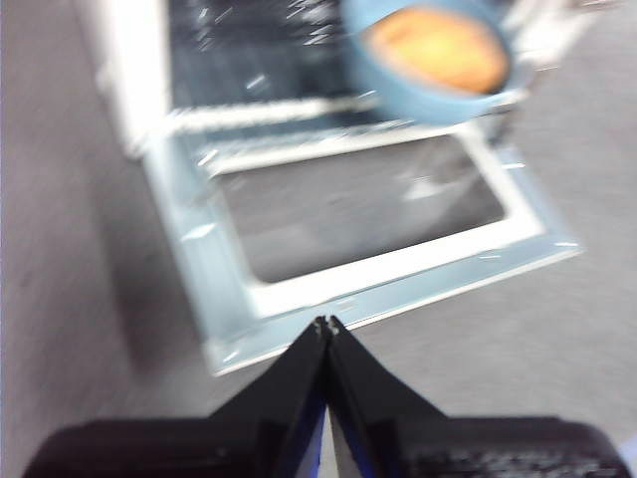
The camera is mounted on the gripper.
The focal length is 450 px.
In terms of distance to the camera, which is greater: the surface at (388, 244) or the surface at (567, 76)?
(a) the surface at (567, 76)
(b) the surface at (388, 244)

a

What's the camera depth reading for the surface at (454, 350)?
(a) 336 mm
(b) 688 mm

a

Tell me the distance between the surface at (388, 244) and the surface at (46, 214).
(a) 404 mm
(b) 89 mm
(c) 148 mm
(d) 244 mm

d

